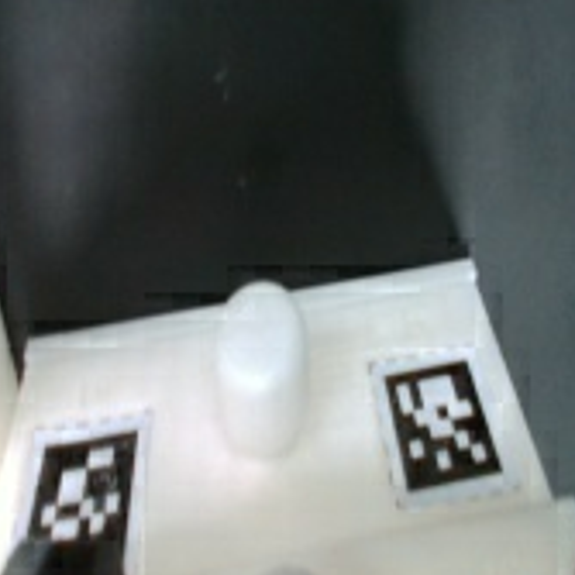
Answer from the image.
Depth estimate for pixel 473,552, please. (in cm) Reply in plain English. In this image, the depth of pixel 473,552 is roughly 11 cm.
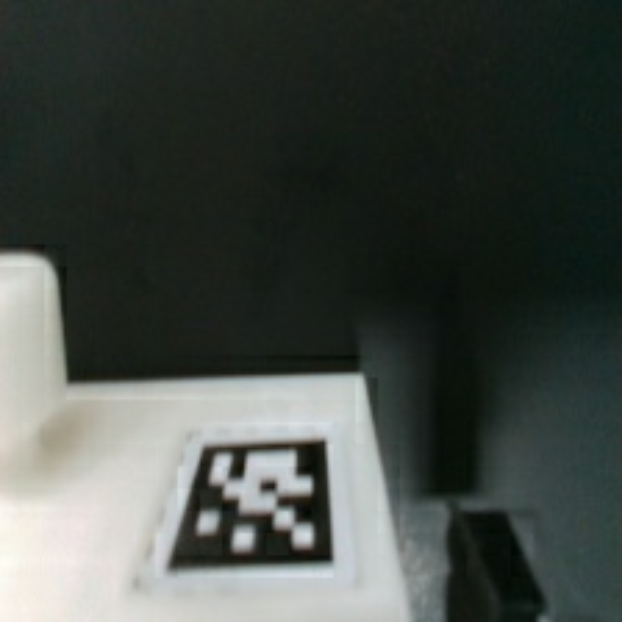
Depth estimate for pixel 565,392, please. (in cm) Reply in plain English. In this image, the depth of pixel 565,392 is roughly 9 cm.
